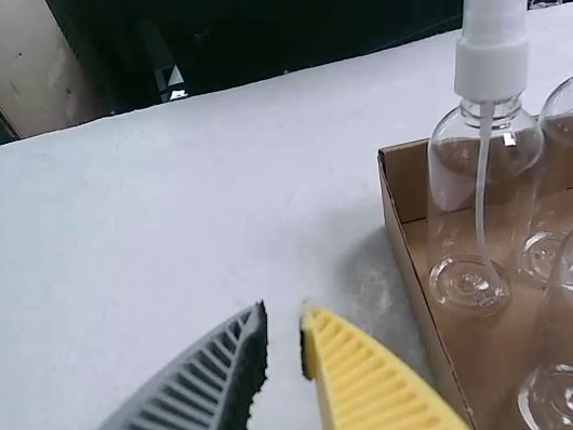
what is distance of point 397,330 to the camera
Approx. 0.288 m

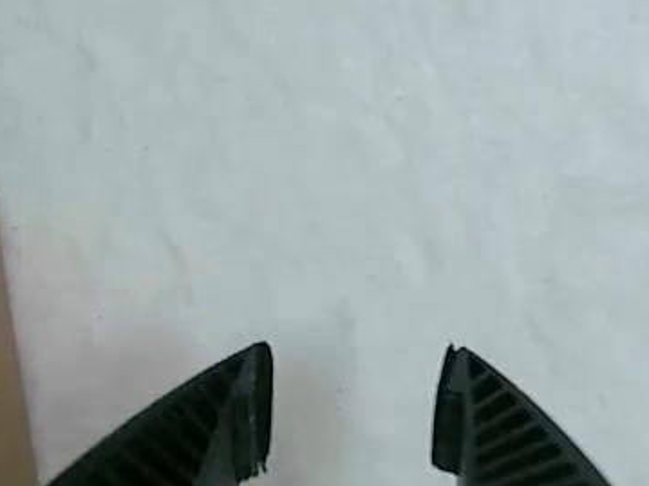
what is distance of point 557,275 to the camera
Approx. 0.175 m

